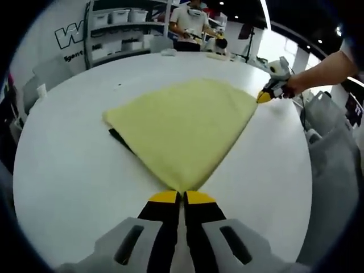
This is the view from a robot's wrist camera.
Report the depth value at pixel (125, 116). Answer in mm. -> The depth of pixel (125, 116) is 195 mm.
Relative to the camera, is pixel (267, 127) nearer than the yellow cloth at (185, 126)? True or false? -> False
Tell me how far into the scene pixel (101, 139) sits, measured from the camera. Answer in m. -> Looking through the camera, pixel (101, 139) is about 0.166 m away.
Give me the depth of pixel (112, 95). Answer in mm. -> The depth of pixel (112, 95) is 270 mm.
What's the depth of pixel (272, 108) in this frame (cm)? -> The distance from the camera to pixel (272, 108) is 34.0 cm.
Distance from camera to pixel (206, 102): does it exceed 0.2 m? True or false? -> True
